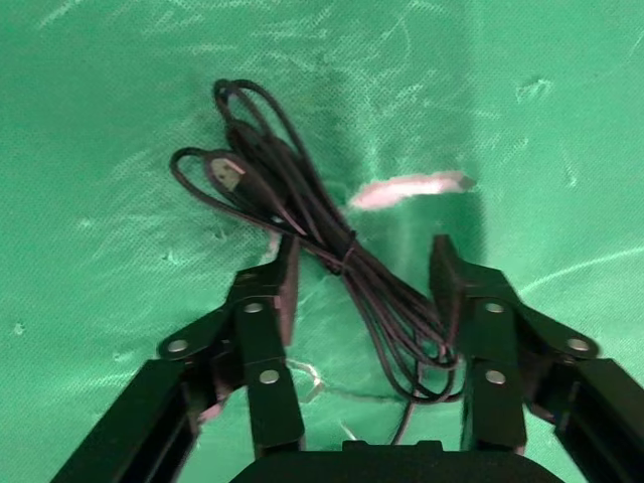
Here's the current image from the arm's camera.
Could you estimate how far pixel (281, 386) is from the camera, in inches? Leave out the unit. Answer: 3.6
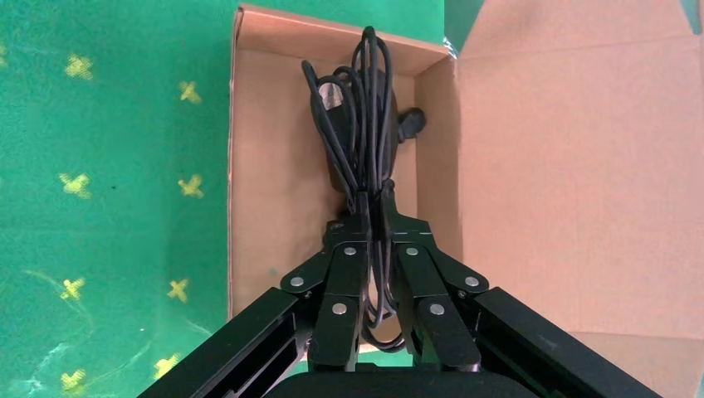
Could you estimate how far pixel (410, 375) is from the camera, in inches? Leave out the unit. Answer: 2.6
